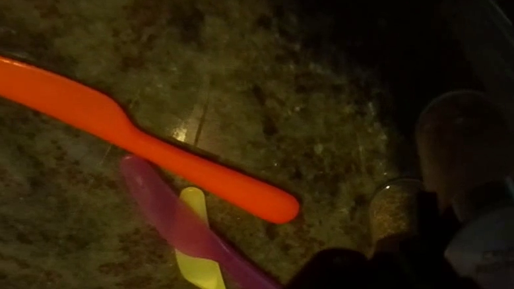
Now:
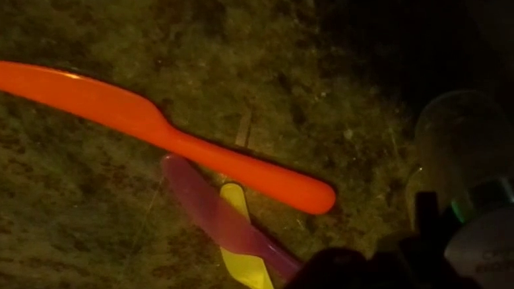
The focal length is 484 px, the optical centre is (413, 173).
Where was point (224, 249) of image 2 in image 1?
[178, 251]
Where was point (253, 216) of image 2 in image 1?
[212, 220]
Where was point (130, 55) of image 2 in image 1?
[97, 52]
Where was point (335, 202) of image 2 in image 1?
[298, 212]
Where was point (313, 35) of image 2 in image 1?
[293, 51]
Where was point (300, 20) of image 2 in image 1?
[281, 35]
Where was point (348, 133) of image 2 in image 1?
[318, 148]
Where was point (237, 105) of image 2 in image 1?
[206, 111]
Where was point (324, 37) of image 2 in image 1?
[304, 54]
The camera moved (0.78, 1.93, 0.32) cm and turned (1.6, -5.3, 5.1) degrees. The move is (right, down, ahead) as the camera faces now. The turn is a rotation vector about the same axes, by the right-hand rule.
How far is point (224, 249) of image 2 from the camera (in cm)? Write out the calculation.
In image 1: (178, 251)
Lens distortion: small
With the camera's turn undone = (178, 251) rotated by (-1.6, 5.3, -5.1) degrees = (238, 280)
Shift in y = 280 - 249 = 31 px
Pixels from centre = 280 - 173 = 107 px
Depth = (focal length * move down - pixels from centre * move ahead) / shift = (484 * 1.93 - 107 * 0.32) / 31 = (934.12 - 34.24) / 31 = 899.88 / 31 = 29.0 cm
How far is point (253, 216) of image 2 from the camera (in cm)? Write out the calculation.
In image 1: (212, 220)
Lens distortion: small
With the camera's turn undone = (212, 220) rotated by (-1.6, 5.3, -5.1) degrees = (267, 247)
Shift in y = 247 - 216 = 31 px
Pixels from centre = 247 - 173 = 74 px
Depth = (focal length * move down - pixels from centre * move ahead) / shift = (484 * 1.93 - 74 * 0.32) / 31 = (934.12 - 23.68) / 31 = 910.44 / 31 = 29.4 cm
